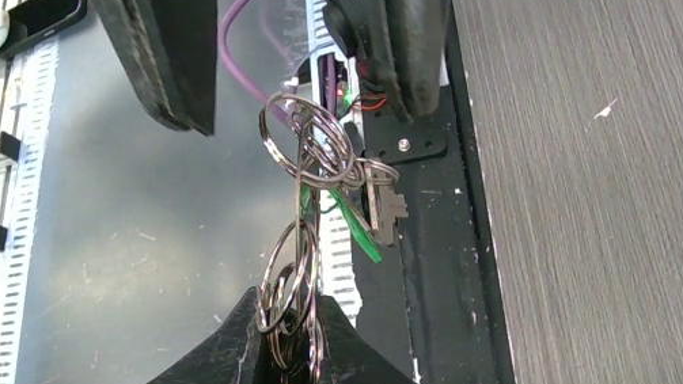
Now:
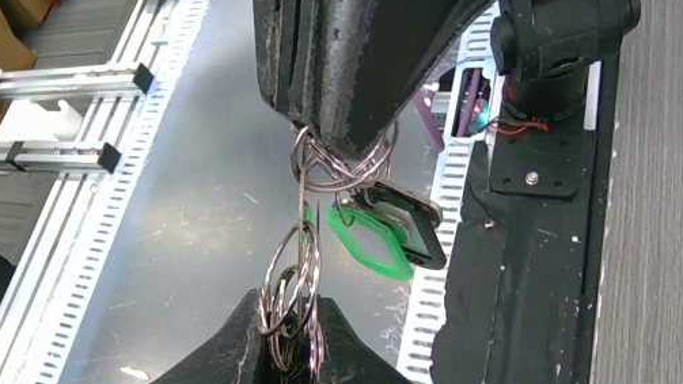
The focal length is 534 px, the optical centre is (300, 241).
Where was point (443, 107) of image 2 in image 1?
[309, 97]
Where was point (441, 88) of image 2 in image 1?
[302, 81]
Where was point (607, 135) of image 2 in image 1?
[461, 86]
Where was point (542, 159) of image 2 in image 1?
[408, 124]
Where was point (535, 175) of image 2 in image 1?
[406, 141]
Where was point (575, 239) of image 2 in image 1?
[457, 191]
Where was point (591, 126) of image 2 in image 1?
[444, 82]
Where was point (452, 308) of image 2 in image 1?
[365, 288]
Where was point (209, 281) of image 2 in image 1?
[129, 331]
